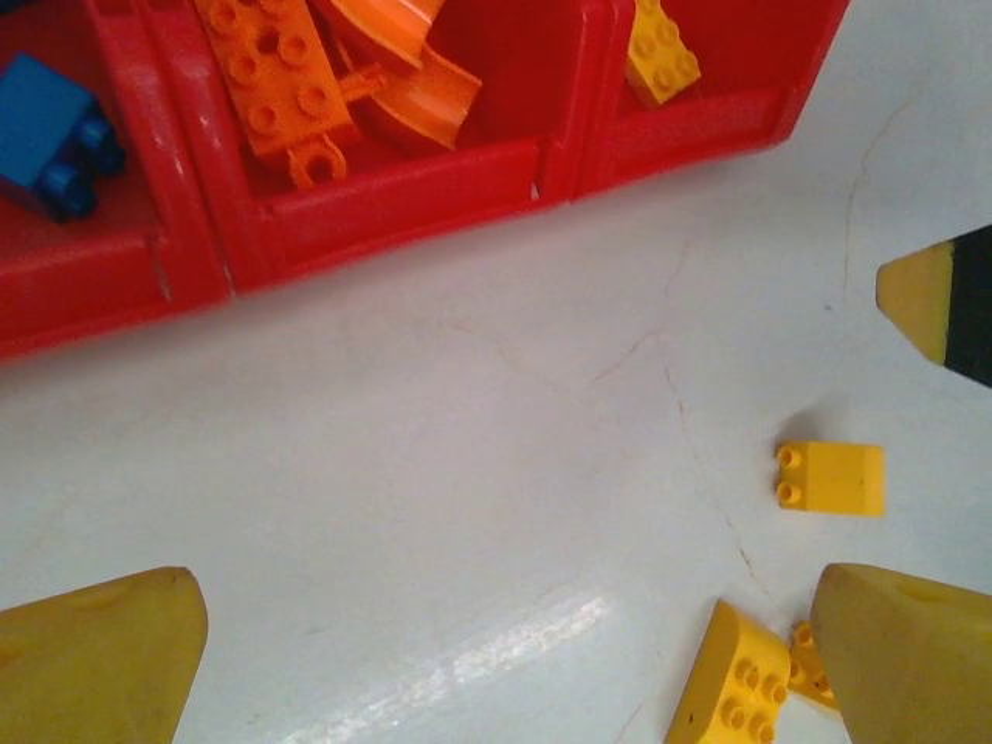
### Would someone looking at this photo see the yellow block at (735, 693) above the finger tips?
No

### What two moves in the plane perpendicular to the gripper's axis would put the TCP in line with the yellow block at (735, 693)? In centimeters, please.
Right 9.2 cm; down 14.6 cm

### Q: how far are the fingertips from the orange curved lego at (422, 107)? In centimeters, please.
17.7 cm

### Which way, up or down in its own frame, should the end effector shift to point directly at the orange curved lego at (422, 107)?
Up

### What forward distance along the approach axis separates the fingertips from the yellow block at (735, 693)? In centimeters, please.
9.1 cm

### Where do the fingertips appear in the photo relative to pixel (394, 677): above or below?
Above

